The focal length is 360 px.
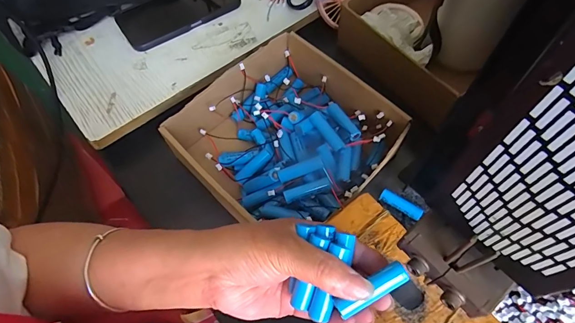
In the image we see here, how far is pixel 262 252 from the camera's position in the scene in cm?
22.6

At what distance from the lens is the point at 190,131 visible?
0.442 meters

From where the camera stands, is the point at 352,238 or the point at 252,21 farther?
the point at 252,21

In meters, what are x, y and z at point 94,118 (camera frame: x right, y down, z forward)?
(-0.236, -0.052, 0.447)

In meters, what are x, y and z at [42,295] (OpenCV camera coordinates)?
(-0.180, 0.098, 0.268)

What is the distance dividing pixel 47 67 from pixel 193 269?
1.362 ft

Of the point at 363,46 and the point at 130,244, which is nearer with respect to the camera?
the point at 130,244

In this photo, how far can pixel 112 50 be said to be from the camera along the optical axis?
50.2cm

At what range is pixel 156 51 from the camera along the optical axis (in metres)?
0.494

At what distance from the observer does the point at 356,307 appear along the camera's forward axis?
0.724 ft

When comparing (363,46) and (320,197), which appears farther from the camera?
(363,46)

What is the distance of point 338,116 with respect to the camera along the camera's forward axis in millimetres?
420

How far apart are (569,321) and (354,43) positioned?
385mm

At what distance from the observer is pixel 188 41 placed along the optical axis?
1.654 ft

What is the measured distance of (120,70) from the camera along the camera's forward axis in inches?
18.94

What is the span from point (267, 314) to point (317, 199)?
0.151 m

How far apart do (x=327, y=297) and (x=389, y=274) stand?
4.1 centimetres

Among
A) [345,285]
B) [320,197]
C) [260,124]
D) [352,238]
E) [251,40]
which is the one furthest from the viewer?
[251,40]

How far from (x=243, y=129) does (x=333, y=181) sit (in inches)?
5.78

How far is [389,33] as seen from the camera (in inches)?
17.95

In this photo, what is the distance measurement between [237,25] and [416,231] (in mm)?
412

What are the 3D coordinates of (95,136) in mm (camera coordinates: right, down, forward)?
(-224, -29, 426)

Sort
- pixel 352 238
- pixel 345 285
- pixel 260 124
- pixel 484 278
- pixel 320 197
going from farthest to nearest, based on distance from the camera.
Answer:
pixel 260 124 → pixel 320 197 → pixel 352 238 → pixel 345 285 → pixel 484 278
